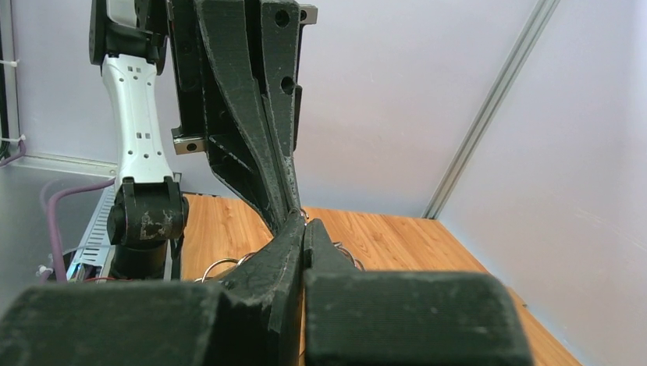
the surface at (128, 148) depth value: 41.4 cm
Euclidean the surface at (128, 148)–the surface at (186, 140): 26.7 cm
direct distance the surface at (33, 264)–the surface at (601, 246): 93.0 cm
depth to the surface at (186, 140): 20.2 cm
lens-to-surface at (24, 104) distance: 58.5 cm
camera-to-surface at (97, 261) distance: 46.7 cm
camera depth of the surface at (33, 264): 42.9 cm
